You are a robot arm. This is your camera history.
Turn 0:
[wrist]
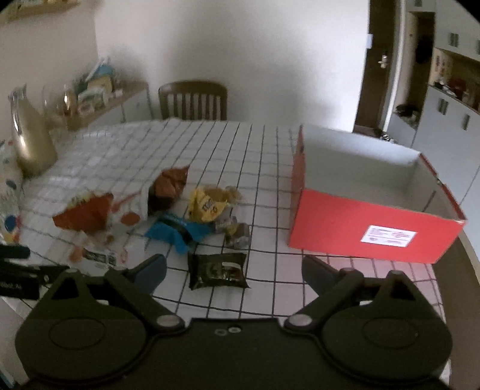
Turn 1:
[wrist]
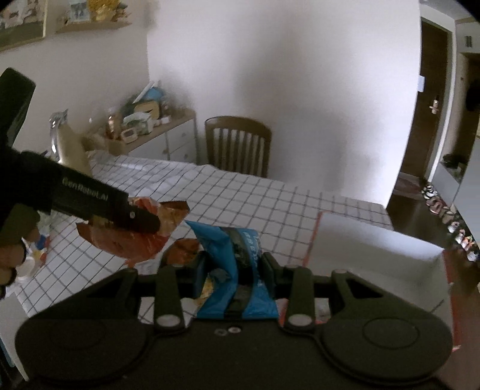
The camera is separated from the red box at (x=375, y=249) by 0.359 m.
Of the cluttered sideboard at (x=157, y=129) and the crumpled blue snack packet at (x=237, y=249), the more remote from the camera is the cluttered sideboard.
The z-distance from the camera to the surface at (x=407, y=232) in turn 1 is 1.542 m.
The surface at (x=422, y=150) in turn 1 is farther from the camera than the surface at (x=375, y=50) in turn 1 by 1.347 m.
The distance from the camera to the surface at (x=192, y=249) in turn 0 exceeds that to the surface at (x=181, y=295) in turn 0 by 0.051 m.
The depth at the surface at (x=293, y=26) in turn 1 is 0.842 m.
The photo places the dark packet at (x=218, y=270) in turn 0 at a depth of 0.258 m.
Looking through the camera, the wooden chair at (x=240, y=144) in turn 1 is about 1.301 m away.
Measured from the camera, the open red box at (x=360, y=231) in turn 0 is 0.256 m away.
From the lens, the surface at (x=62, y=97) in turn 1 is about 0.719 m away.
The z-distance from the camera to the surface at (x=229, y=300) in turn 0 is 0.255 m.
